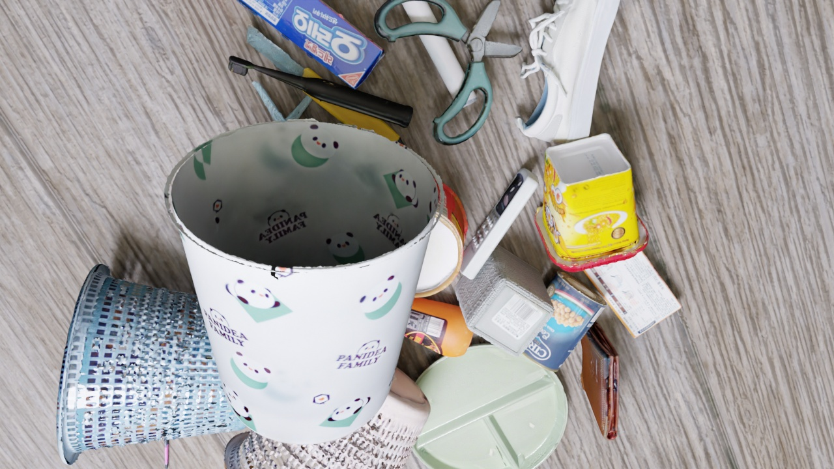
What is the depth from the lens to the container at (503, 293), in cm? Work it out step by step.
Opposite edges: (460, 277), (536, 336)
True size across the view ≈ 11.9 cm
Size in the image = √((536 - 460)² + (336 - 277)²) = 96 px
Focal length ≈ 600 px
Depth = focal length · true size / size in the image = 600 · 11.9 / 96 = 74.4 cm
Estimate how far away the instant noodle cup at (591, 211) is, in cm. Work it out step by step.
Opposite edges: (569, 142), (601, 265)
True size across the view ≈ 14.7 cm
Size in the image = √((601 - 569)² + (265 - 142)²) = 127 px
Depth = focal length · true size / size in the image = 600 · 14.7 / 127 = 69.4 cm
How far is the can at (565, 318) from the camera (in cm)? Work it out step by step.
Opposite edges: (585, 285), (532, 360)
True size across the view ≈ 11.8 cm
Size in the image = √((585 - 532)² + (360 - 285)²) = 92 px
Depth = focal length · true size / size in the image = 600 · 11.8 / 92 = 77.0 cm
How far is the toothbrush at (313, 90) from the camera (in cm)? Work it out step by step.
Opposite edges: (229, 60), (411, 118)
True size across the view ≈ 21.9 cm
Size in the image = √((411 - 229)² + (118 - 60)²) = 191 px
Depth = focal length · true size / size in the image = 600 · 21.9 / 191 = 68.8 cm
